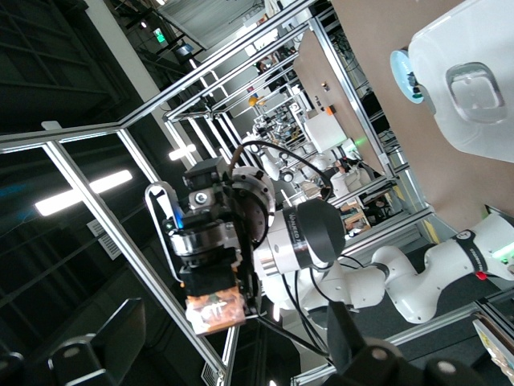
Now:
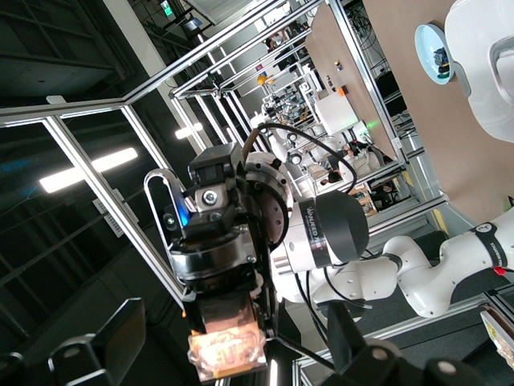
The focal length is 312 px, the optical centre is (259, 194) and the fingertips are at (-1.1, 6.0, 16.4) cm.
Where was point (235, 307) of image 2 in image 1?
[220, 277]
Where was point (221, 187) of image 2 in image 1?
[209, 190]
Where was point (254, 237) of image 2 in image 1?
[238, 233]
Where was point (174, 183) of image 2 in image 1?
[171, 193]
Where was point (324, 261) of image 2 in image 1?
[306, 262]
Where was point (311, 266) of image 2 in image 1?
[295, 267]
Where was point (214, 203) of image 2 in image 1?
[204, 202]
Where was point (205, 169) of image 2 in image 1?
[196, 177]
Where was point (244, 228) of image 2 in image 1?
[230, 225]
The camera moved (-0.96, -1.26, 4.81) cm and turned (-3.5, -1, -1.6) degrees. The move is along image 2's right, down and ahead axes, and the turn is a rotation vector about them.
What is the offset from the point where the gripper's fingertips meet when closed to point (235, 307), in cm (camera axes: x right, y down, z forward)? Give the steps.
Same point in image 1: (220, 277)
Lens distortion: small
Without the rotation = (220, 277) rotated by (3.5, 1, 1.6) degrees = (224, 256)
Shift in y = 256 - 307 = -51 px
Pixels from centre = 256 - 194 = 62 px
Depth = (focal length * move down - pixels from centre * move ahead) / shift = (312 * (-1.26) - 62 * 4.81) / (-51) = (-393.12 - 298.22) / (-51) = -691.34 / (-51) = 13.6 cm
Right of the camera = (x - centre x) * depth / focal length = (235 - 259) * 13.6 / 312 = -1.0 cm
Down from the camera = (y - centre y) * depth / focal length = (307 - 194) * 13.6 / 312 = 4.9 cm
Offset = (right, down, depth) - fingertips = (-1.0, 4.9, 13.6) - (-1.1, 6.0, 16.4) = (0.1, -1.1, -2.8) cm
Would closing now pinch that exact spot? maybe
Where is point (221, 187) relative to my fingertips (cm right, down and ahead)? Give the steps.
Same point in image 1: (209, 190)
Lens distortion: small
Without the rotation = (209, 190) rotated by (3.5, 1, 1.6) degrees = (215, 170)
Shift in y = 170 - 187 = -17 px
Pixels from centre = 170 - 194 = -24 px
Depth = (focal length * move down - pixels from centre * move ahead) / shift = (312 * (-1.26) - (-24) * 4.81) / (-17) = (-393.12 - (-115.44)) / (-17) = -277.68 / (-17) = 16.3 cm
Right of the camera = (x - centre x) * depth / focal length = (221 - 259) * 16.3 / 312 = -2.0 cm
Down from the camera = (y - centre y) * depth / focal length = (187 - 194) * 16.3 / 312 = -0.4 cm
Offset = (right, down, depth) - fingertips = (-2.0, -0.4, 16.3) - (-1.1, 6.0, 16.4) = (-0.9, -6.4, -0.1) cm
Would closing now pinch that exact spot? no
